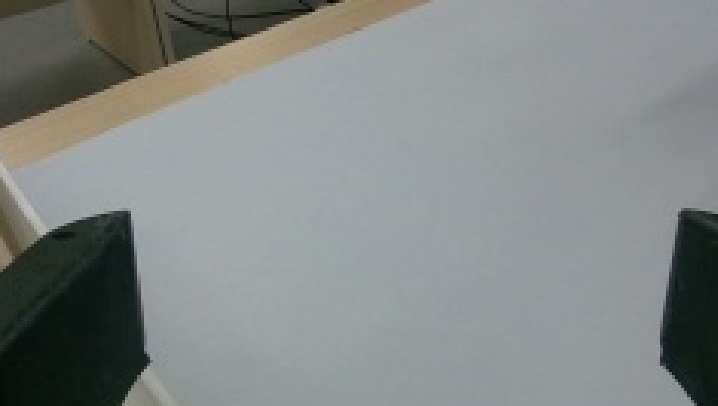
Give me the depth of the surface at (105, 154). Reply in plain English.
The camera is 393 millimetres from the surface at (105, 154).
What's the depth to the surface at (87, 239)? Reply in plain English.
Roughly 87 millimetres.
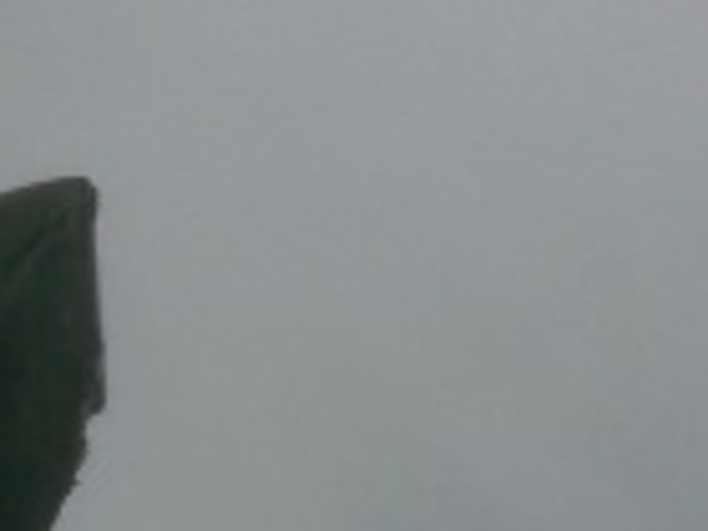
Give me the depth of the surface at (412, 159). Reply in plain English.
The camera is 287 millimetres from the surface at (412, 159).
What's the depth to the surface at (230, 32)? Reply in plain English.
Roughly 319 millimetres.
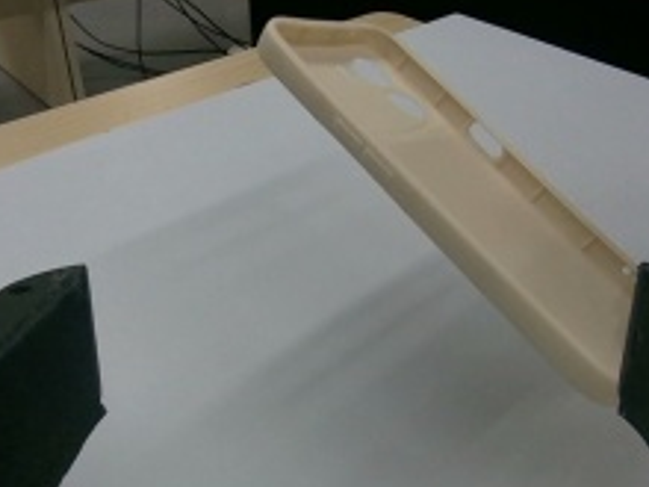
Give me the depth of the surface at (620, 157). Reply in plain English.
The camera is 444 millimetres from the surface at (620, 157).
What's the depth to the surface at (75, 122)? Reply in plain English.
Roughly 493 millimetres.
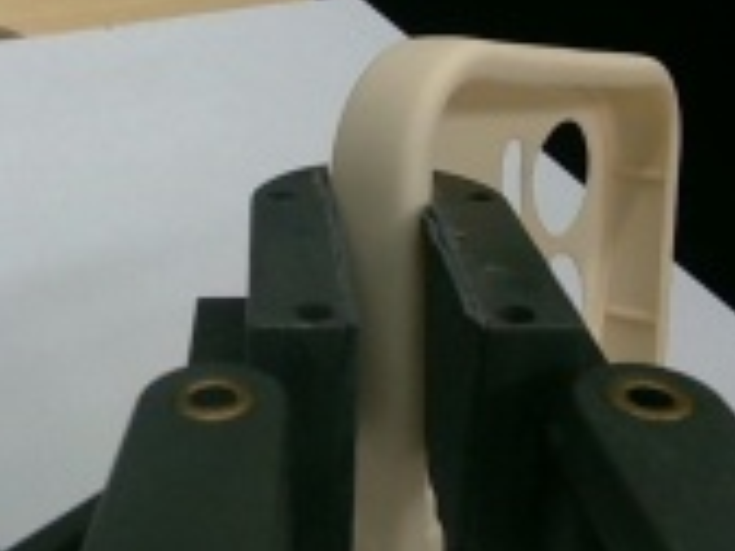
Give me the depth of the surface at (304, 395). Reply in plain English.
The camera is 80 millimetres from the surface at (304, 395).
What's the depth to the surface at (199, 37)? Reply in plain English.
Roughly 480 millimetres.
